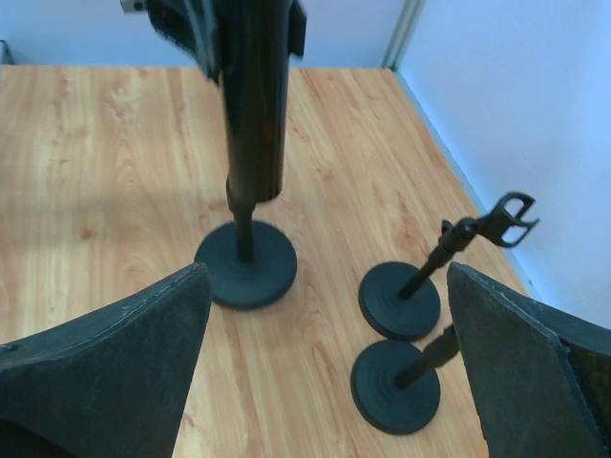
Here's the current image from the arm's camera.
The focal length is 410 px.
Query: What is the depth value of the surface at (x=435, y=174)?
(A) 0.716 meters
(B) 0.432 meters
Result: (A) 0.716 meters
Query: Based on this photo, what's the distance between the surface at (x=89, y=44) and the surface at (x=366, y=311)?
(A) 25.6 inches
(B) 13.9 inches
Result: (A) 25.6 inches
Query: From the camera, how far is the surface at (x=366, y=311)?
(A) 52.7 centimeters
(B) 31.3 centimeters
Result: (A) 52.7 centimeters
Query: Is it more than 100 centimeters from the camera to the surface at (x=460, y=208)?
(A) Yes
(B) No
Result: (B) No
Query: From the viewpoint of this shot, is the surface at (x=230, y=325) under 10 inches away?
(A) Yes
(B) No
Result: (B) No
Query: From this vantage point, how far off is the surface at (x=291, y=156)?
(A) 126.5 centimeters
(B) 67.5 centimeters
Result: (B) 67.5 centimeters
